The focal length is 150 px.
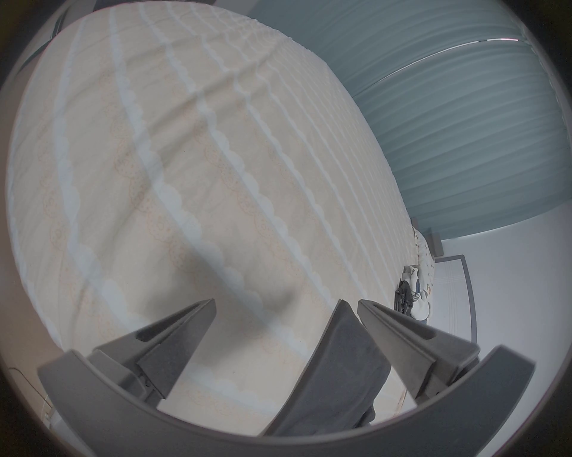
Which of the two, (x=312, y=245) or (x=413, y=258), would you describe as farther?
(x=413, y=258)

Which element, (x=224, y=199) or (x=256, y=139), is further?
(x=256, y=139)

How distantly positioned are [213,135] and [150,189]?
85 mm

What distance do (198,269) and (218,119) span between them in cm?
15.8

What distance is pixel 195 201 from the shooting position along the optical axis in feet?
0.38

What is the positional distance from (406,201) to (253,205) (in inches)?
68.12

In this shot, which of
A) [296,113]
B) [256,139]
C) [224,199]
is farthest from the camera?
[296,113]

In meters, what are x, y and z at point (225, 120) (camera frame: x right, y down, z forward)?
(-0.069, -0.125, 0.150)

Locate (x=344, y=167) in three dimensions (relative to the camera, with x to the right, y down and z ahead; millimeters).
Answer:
(138, -143, 332)

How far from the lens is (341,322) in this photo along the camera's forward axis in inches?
7.52

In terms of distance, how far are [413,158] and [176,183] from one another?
1.66 meters

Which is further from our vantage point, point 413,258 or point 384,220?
point 413,258

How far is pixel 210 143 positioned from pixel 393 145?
156.3 cm

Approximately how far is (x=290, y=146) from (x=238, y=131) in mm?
85

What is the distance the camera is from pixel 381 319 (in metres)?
0.06

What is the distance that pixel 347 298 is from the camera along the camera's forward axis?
0.23 m

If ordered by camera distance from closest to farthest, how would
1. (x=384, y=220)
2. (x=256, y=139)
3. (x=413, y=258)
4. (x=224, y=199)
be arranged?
(x=224, y=199)
(x=256, y=139)
(x=384, y=220)
(x=413, y=258)

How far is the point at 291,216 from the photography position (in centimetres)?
18.6

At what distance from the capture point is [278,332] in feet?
0.46

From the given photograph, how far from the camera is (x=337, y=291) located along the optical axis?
0.718ft

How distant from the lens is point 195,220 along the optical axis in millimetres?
114

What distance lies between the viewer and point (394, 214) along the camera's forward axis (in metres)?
0.63

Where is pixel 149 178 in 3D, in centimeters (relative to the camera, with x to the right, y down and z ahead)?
(-10.5, -3.9, 9.2)
